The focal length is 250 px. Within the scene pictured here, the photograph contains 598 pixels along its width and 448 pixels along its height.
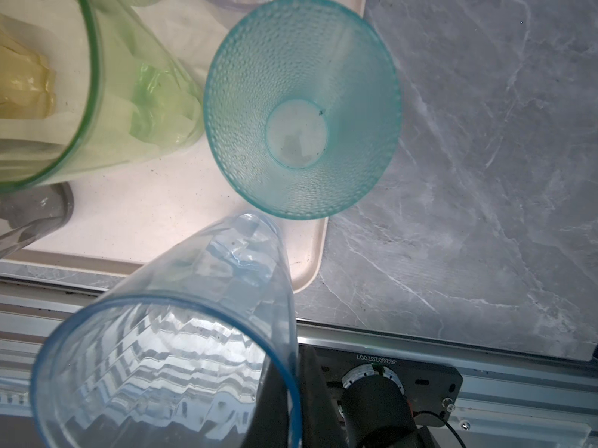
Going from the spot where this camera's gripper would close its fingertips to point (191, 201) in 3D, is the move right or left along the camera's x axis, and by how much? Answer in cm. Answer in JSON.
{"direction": "left", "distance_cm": 9.3}

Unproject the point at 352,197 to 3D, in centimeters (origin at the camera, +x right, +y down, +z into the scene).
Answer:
(2.3, -1.1, 10.9)

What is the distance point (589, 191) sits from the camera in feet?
0.775

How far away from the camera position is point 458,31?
198mm

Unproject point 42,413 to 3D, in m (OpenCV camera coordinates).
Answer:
(-0.089, 0.062, 0.089)

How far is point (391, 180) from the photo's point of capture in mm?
226

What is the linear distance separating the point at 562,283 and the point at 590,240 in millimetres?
46

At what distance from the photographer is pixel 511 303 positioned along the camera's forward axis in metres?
0.263

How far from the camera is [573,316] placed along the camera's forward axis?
0.271 metres

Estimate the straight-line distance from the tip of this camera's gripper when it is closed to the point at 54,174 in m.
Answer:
0.099

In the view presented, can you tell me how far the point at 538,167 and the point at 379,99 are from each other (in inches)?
8.89

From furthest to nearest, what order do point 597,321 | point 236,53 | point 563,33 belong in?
point 597,321 → point 563,33 → point 236,53

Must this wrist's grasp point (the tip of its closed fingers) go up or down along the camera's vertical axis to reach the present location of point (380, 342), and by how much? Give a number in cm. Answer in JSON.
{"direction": "down", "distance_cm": 6.9}

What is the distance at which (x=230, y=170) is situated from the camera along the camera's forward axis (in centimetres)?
10.5

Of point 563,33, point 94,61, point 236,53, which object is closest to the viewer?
point 94,61

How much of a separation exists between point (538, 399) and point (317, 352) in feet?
0.880

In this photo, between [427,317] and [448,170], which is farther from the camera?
[427,317]

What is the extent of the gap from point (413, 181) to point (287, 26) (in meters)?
0.175

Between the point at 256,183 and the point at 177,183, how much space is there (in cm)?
13.9

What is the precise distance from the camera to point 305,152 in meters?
0.213

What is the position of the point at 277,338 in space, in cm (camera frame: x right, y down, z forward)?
(-0.7, 3.6, 8.7)

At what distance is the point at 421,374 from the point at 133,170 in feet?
1.127

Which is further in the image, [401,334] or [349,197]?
[401,334]

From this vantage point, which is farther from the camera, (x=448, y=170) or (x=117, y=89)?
(x=448, y=170)

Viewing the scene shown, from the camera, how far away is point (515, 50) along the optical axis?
0.203 m

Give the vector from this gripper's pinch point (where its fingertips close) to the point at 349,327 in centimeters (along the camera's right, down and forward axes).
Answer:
(5.3, 5.2, 16.8)

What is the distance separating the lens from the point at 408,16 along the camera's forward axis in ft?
0.635
